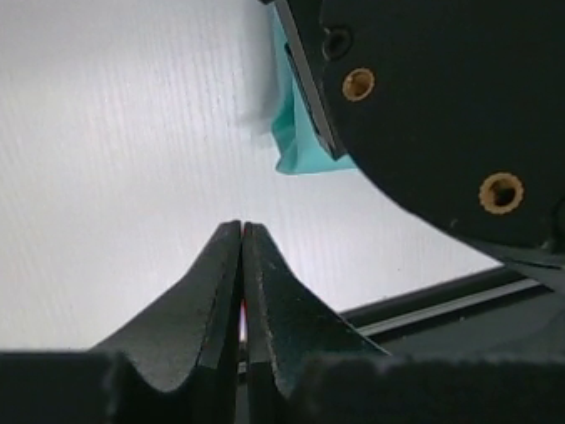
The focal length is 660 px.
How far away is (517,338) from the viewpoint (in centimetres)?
53.6

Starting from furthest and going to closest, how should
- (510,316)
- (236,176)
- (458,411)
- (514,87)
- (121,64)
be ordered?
(510,316)
(236,176)
(121,64)
(514,87)
(458,411)

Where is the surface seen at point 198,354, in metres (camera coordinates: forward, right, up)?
(0.076, -0.010, -0.017)

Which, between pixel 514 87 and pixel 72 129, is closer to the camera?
pixel 514 87

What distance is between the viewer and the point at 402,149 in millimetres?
100

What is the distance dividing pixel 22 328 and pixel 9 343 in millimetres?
13

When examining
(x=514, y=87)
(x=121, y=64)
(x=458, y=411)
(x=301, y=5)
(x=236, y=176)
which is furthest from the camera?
(x=236, y=176)

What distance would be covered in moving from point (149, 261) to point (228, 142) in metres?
0.088

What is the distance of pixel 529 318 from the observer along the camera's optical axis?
0.529m

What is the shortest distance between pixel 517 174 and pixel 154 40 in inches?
10.48

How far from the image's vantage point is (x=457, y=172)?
0.317 ft

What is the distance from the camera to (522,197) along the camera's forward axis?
9.2 cm

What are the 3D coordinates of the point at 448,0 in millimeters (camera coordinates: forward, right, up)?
(97, 25, 32)

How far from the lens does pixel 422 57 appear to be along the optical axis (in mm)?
99

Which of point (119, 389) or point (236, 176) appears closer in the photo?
point (119, 389)

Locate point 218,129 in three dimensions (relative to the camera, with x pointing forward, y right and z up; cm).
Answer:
(36.2, -3.8, 4.6)

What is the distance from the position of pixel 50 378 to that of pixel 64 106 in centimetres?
31.8

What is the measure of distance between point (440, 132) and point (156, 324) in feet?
0.163

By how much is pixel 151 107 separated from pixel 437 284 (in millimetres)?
253

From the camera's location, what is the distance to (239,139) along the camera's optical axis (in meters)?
0.370

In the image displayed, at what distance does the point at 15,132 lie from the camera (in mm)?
324

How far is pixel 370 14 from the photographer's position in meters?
0.102
